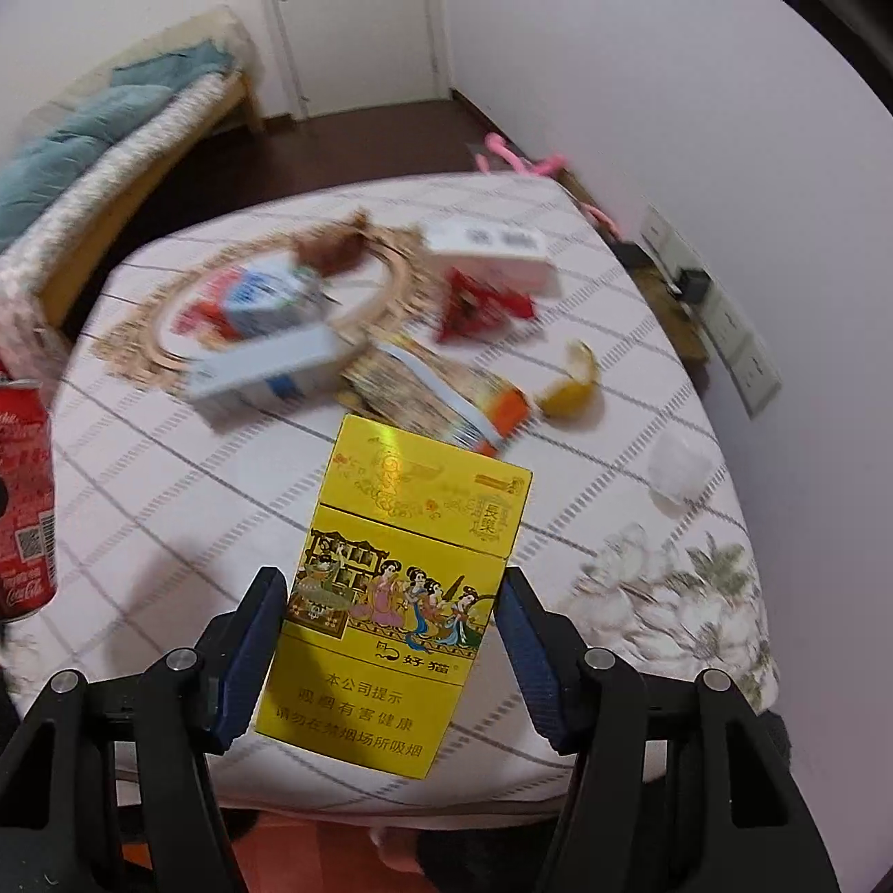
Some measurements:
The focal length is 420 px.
### Is a snack bag in the frame?
Yes

### Give the pixel coordinates of the table.
[173, 495]

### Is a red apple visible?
No

### Locate a yellow cigarette pack and estimate the distance from the camera (cm).
[400, 605], 10.4 cm

